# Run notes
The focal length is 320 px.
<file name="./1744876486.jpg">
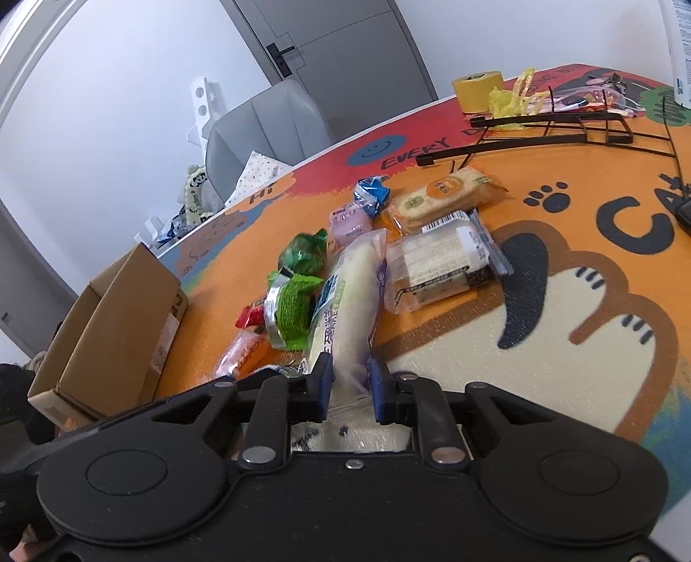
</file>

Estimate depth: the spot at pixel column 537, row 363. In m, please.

0.146 m.

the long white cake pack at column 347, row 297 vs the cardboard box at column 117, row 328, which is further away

The cardboard box.

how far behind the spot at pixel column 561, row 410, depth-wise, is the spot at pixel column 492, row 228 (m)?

0.107 m.

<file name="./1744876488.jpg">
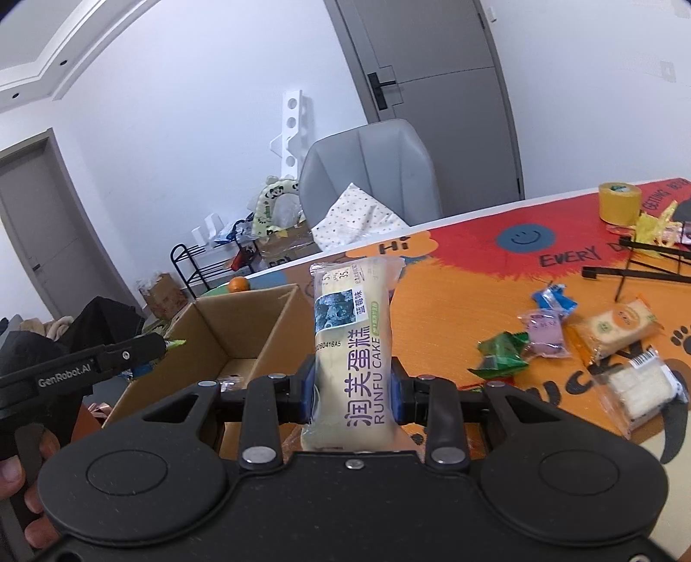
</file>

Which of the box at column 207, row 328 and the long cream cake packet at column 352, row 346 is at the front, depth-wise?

The long cream cake packet.

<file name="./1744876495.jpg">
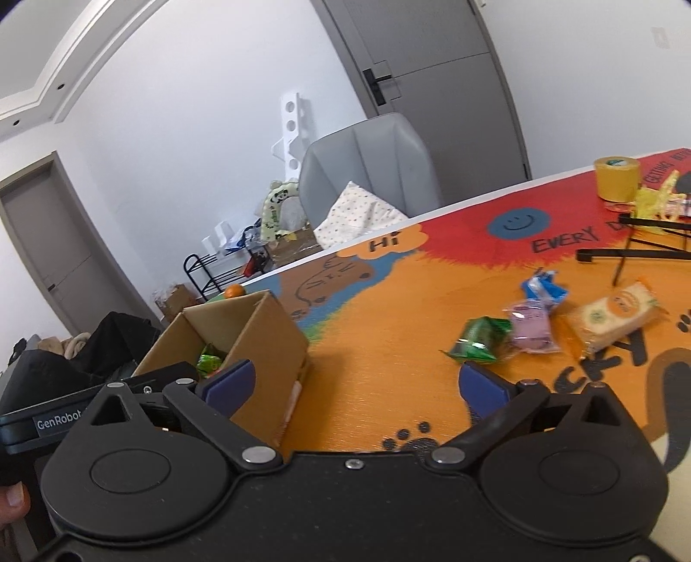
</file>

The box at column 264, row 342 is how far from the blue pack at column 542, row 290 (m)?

0.258 m.

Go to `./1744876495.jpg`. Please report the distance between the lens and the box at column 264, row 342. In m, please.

0.280 m.

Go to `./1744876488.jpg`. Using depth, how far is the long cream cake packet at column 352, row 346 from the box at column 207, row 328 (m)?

0.309 m.

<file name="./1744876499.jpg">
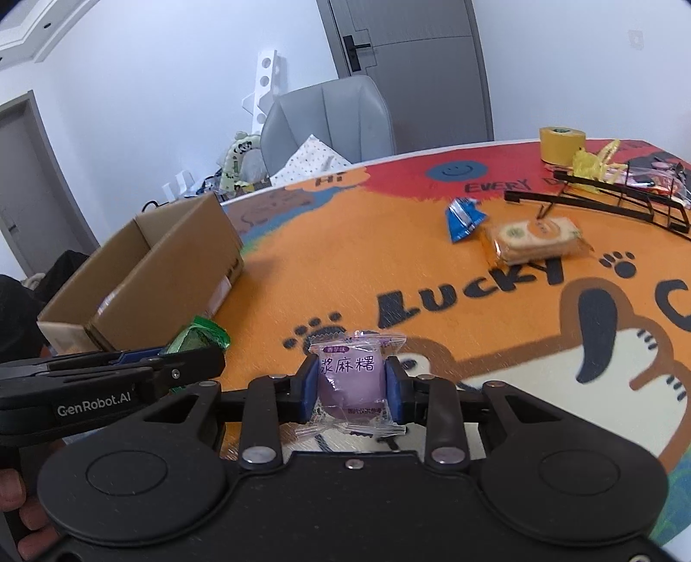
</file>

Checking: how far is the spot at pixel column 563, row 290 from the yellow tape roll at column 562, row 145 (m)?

0.300 m.

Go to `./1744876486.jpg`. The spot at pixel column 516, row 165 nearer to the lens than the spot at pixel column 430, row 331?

No.

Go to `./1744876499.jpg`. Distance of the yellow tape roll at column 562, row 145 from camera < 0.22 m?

No.

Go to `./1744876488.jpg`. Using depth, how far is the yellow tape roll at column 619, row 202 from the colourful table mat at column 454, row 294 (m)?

0.314 m.

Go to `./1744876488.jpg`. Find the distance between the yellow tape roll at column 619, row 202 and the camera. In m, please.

0.357 m.

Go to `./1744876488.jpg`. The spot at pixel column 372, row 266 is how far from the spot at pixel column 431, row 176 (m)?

0.873 m.

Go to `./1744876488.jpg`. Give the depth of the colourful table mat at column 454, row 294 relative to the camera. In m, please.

0.390 m.

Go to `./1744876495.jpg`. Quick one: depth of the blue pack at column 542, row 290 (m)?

0.260 m.

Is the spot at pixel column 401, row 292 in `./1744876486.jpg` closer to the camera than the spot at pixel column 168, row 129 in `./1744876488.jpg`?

Yes.

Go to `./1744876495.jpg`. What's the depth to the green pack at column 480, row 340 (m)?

0.243 m.

